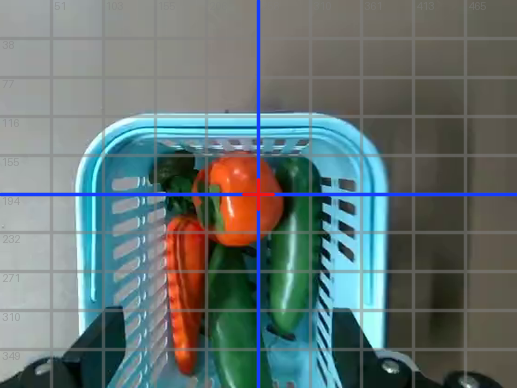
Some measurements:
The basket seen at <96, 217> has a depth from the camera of 9 inches.
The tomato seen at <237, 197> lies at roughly 12 inches from the camera.
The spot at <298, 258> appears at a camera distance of 13 inches.
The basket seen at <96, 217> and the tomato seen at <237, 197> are 4 inches apart.
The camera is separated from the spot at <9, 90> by 15 inches.
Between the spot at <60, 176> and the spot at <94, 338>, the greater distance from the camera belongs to the spot at <60, 176>.
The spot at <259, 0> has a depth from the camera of 14 inches.
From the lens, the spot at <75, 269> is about 15 inches away.
